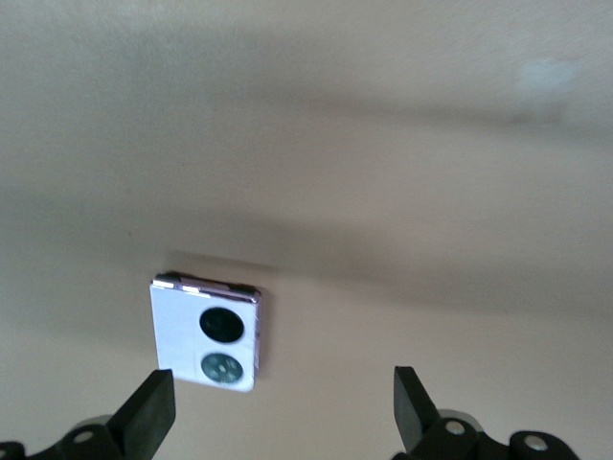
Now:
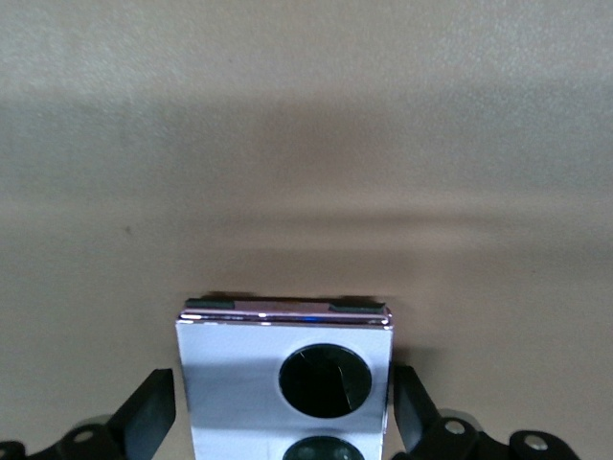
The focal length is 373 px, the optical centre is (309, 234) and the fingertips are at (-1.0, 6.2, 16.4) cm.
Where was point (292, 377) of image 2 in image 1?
[206, 320]
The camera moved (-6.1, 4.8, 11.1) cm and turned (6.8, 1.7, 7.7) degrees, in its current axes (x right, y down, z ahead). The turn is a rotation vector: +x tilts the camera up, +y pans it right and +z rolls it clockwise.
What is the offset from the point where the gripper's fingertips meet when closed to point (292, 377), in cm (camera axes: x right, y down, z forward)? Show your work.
Match in image 1: (206, 320)
Lens distortion: small
Without the rotation = (206, 320) rotated by (-6.8, -1.7, -7.7) degrees = (206, 384)
Shift in x = 206 - 292 = -86 px
Pixels from centre = 206 - 309 = -103 px
Depth = (focal length * move right - pixels from centre * move ahead) / shift = (373 * (-6.1) - (-103) * 11.1) / (-86) = (-2275.3 - (-1143.3)) / (-86) = -1132 / (-86) = 13.2 cm
Right of the camera = (x - centre x) * depth / focal length = (292 - 309) * 13.2 / 373 = -0.6 cm
Down from the camera = (y - centre y) * depth / focal length = (377 - 234) * 13.2 / 373 = 5.1 cm
From the fingertips = (right, down, depth) - fingertips = (-0.6, 5.1, 13.2) - (-1.0, 6.2, 16.4) = (0.4, -1.1, -3.2) cm
If I closed now, would that point be between the fingertips? maybe
